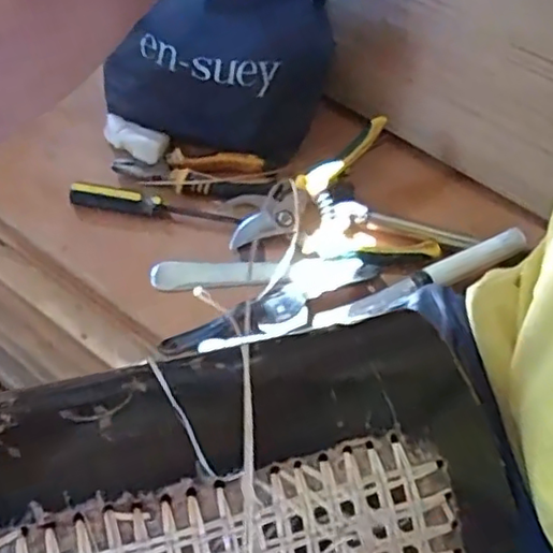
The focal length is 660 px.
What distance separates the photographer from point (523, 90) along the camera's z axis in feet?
2.01

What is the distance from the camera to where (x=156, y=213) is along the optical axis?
600 mm

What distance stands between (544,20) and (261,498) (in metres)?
0.47

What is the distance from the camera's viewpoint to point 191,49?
1.863 feet

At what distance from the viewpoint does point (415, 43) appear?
0.64m

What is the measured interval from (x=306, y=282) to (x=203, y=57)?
221mm

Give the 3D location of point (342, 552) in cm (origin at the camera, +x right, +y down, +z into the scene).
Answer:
(2.7, 12.3, 33.1)

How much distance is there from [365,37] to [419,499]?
462 mm

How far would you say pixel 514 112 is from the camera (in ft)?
2.04

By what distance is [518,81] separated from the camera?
611mm

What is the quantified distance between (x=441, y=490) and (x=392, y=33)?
448mm

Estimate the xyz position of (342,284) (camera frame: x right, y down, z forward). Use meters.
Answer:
(0.055, 0.003, 0.597)

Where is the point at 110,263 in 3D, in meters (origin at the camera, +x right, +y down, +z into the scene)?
(-0.151, -0.013, 0.587)

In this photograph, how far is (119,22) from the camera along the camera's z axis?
32.1 centimetres

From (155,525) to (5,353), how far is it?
457 mm

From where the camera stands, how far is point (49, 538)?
296 mm

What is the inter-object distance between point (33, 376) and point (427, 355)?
1.492ft

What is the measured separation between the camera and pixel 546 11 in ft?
1.88
